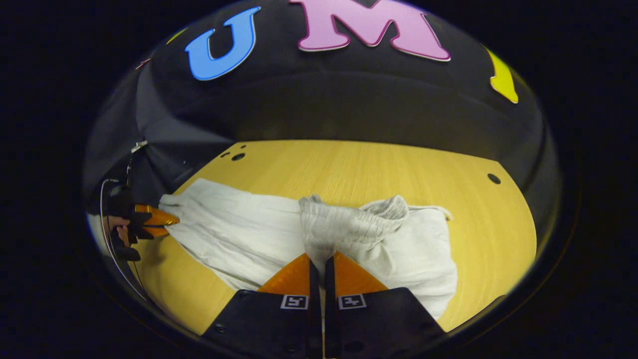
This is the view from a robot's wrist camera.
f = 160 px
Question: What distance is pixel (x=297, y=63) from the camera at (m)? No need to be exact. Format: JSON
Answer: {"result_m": 0.34}

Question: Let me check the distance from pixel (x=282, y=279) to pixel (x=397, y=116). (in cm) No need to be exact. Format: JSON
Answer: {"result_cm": 54}

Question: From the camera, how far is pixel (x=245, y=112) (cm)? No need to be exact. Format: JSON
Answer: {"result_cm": 51}

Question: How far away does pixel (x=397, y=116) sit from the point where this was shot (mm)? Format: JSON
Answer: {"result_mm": 428}

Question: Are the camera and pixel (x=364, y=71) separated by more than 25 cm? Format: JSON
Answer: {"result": true}

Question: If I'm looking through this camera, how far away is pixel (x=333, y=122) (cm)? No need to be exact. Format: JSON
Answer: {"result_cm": 51}

